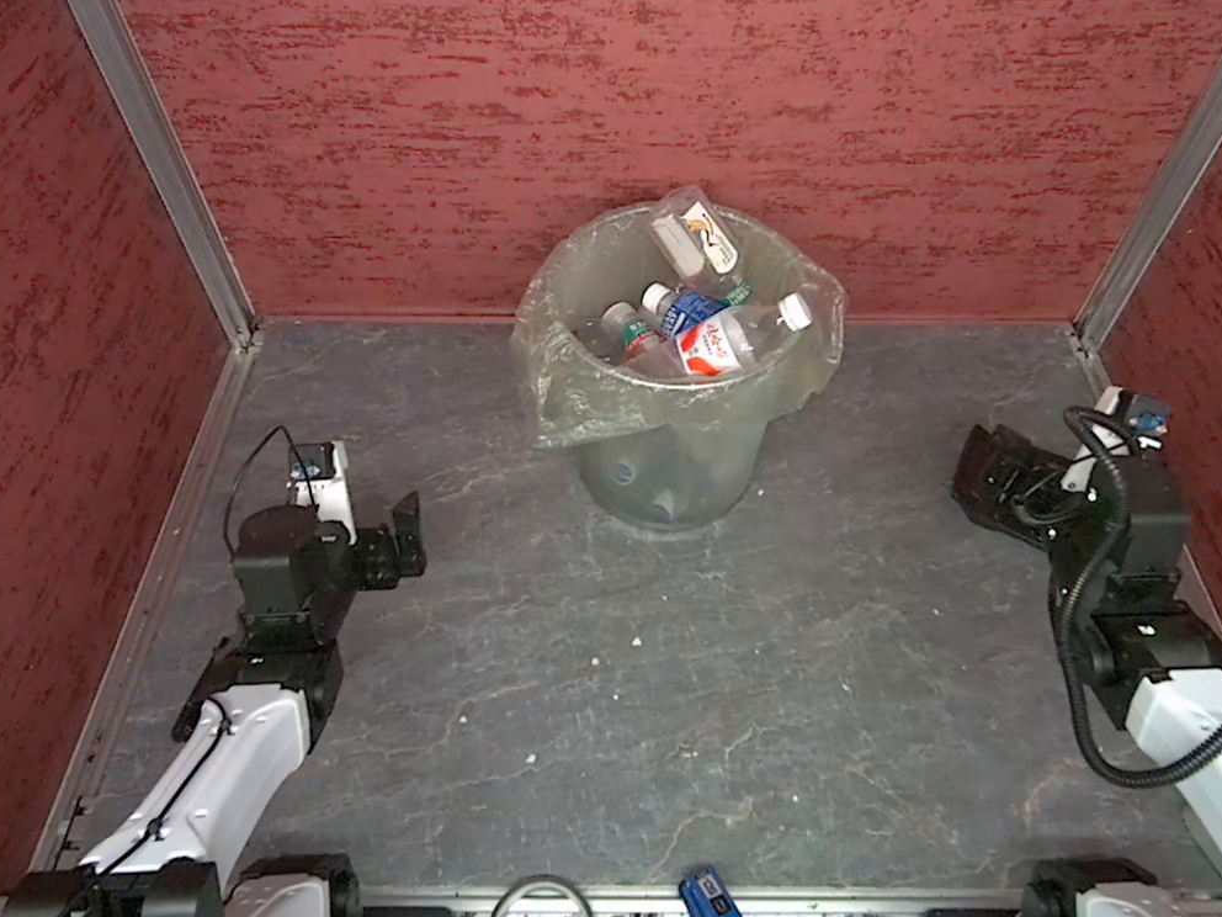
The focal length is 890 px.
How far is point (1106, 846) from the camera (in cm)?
82.2
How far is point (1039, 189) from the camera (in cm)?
109.7
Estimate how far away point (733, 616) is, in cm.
96.3
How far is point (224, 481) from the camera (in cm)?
108.8
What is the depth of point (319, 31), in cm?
94.6
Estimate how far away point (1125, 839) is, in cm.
82.5
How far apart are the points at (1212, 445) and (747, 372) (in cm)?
61.2
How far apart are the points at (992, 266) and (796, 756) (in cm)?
69.8
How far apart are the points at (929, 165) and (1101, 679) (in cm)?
66.7
